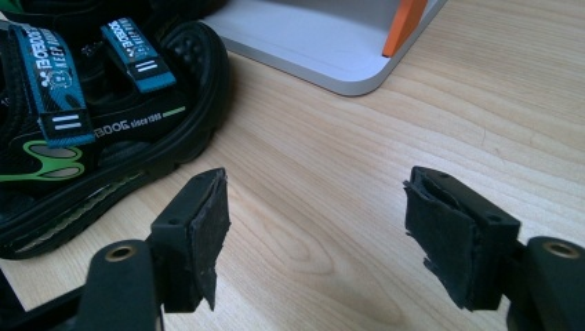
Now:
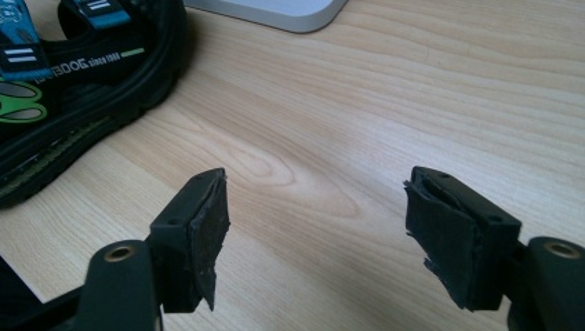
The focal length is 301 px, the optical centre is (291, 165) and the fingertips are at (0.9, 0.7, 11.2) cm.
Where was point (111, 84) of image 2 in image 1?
[149, 141]
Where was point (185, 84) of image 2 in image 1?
[222, 139]
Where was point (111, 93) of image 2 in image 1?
[148, 150]
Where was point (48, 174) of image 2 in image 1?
[79, 226]
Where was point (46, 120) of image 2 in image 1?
[83, 176]
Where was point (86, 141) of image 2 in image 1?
[118, 194]
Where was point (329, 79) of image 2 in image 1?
[374, 154]
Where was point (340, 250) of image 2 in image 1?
out of view
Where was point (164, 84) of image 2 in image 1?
[201, 142]
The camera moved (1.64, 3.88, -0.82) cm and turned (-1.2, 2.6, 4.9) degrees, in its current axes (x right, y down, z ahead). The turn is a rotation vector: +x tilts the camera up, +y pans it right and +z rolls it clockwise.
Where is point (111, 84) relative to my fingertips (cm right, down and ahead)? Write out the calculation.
Same point in image 1: (149, 141)
Lens distortion: small
With the camera's turn undone = (149, 141) rotated by (1.2, -2.6, -4.9) degrees = (130, 147)
Disparity in y = 147 - 84 = 63 px
Pixels from centre = 147 - 165 = -18 px
Depth = (focal length * move down - pixels from centre * move ahead) / disparity = (301 * 3.88 - (-18) * (-0.82)) / 63 = (1167.88 - 14.76) / 63 = 1153.12 / 63 = 18.3 cm
Right of the camera ~ -11.1 cm
Down from the camera ~ -5.0 cm
From the fingertips = (right, down, depth) - fingertips = (-11.1, -5.0, 18.3) - (0.9, 0.7, 11.2) = (-12.0, -5.7, 7.1) cm
Would the fingertips close on that exact spot? no
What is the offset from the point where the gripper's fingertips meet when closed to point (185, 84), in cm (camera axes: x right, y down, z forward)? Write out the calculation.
Same point in image 1: (222, 139)
Lens distortion: small
With the camera's turn undone = (222, 139) rotated by (1.2, -2.6, -4.9) degrees = (205, 139)
Disparity in y = 139 - 84 = 55 px
Pixels from centre = 139 - 165 = -26 px
Depth = (focal length * move down - pixels from centre * move ahead) / disparity = (301 * 3.88 - (-26) * (-0.82)) / 55 = (1167.88 - 21.32) / 55 = 1146.56 / 55 = 20.8 cm
Right of the camera = (x - centre x) * depth / focal length = (185 - 291) * 20.8 / 301 = -7.3 cm
Down from the camera = (y - centre y) * depth / focal length = (84 - 165) * 20.8 / 301 = -5.6 cm
From the fingertips = (right, down, depth) - fingertips = (-7.3, -5.6, 20.8) - (0.9, 0.7, 11.2) = (-8.2, -6.3, 9.6) cm
Would the fingertips close on that exact spot? no
